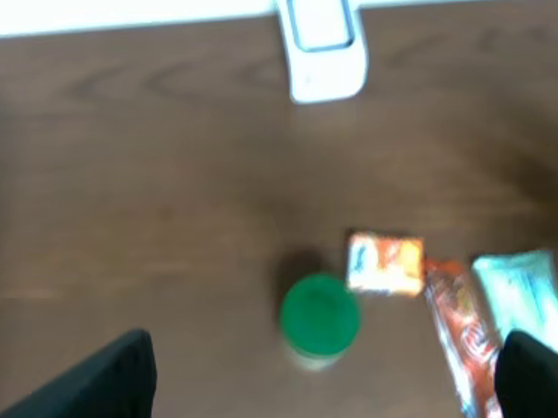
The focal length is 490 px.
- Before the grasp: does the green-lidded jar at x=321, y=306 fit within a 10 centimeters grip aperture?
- yes
